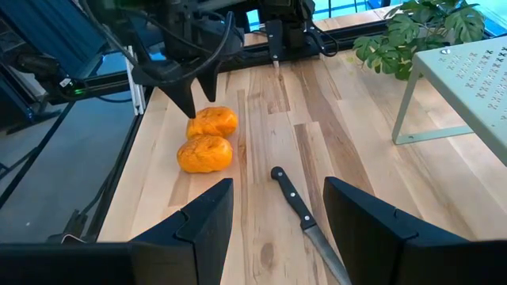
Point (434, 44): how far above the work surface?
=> about 7.5 centimetres
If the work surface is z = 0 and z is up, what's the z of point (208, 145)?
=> about 4.9 centimetres
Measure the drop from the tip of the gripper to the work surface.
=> about 23.2 centimetres
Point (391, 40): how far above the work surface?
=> about 8.9 centimetres
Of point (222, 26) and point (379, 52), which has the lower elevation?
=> point (379, 52)
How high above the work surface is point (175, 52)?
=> about 17.7 centimetres
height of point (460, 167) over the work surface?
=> about 0.0 centimetres
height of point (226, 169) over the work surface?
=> about 0.0 centimetres
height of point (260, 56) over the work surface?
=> about 1.9 centimetres
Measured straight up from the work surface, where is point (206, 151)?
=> about 4.7 centimetres
